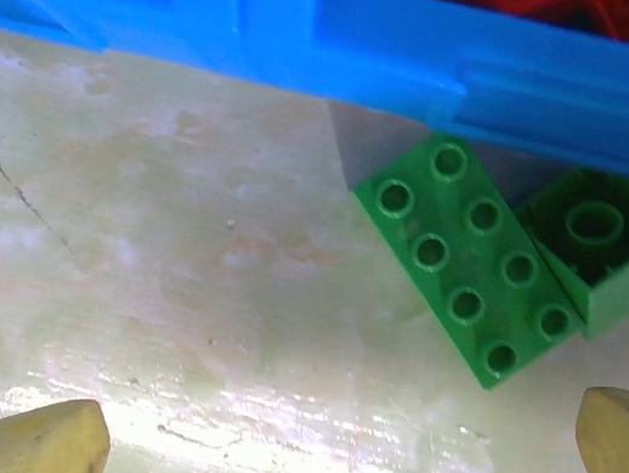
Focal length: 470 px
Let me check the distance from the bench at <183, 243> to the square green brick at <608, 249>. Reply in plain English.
I'd say 12 centimetres.
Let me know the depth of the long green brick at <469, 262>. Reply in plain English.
The camera is 12 centimetres from the long green brick at <469, 262>.
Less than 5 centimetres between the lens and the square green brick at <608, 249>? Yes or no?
No.
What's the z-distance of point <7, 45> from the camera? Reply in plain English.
14 centimetres, roughly.
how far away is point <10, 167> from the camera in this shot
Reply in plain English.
Close to 14 centimetres.
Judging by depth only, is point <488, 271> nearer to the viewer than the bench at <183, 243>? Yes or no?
Yes.
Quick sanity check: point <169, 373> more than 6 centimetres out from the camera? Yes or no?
Yes.
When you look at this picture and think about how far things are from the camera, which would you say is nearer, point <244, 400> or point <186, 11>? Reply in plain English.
Point <186, 11>, by the look of it.
